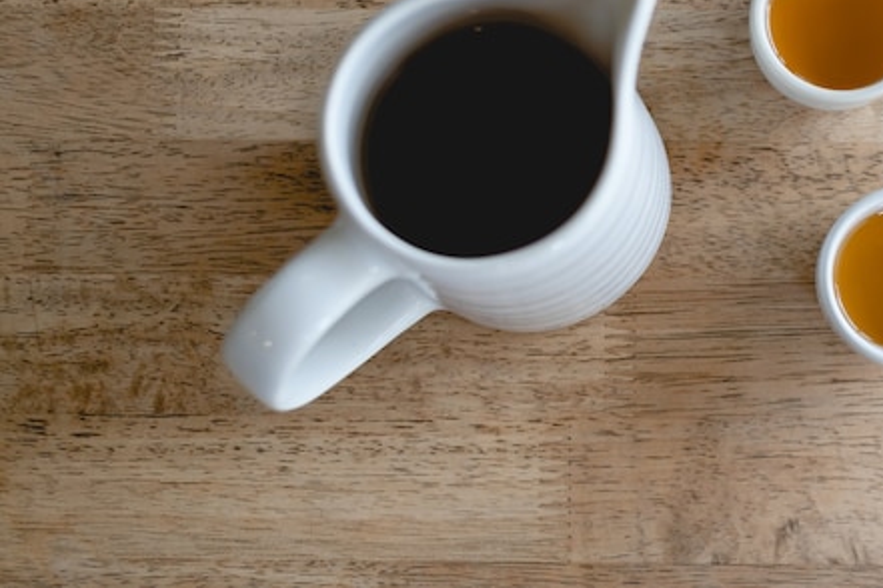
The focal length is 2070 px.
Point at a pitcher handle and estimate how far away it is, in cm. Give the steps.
Position in the image: (321, 319)
Endpoints: (239, 379), (393, 267)
Apparent size = √((393 − 239)² + (379 − 267)²) = 190 px
Physical size ≈ 4.6 cm
Distance = focal length × physical size / apparent size = 2070 × 4.6 / 190 = 50.1 cm
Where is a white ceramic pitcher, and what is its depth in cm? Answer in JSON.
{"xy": [479, 289], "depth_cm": 51.5}
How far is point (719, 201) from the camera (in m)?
0.608
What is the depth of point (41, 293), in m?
0.611
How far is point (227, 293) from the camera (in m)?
0.609
